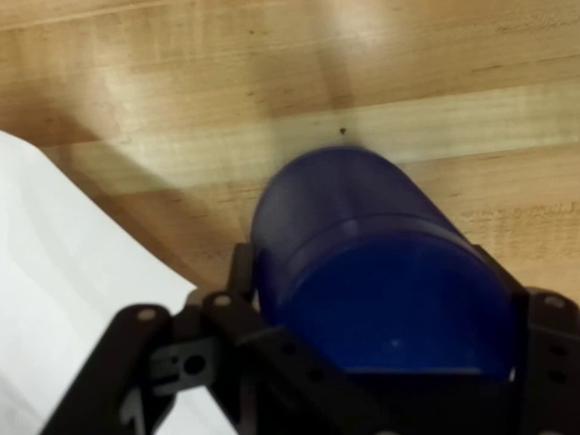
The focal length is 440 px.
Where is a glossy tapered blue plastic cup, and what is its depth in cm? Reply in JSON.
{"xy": [376, 283], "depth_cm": 11.5}
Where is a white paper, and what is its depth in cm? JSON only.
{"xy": [19, 269], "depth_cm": 22.5}
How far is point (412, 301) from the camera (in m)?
0.12
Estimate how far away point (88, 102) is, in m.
0.20
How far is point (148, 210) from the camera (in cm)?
21.2
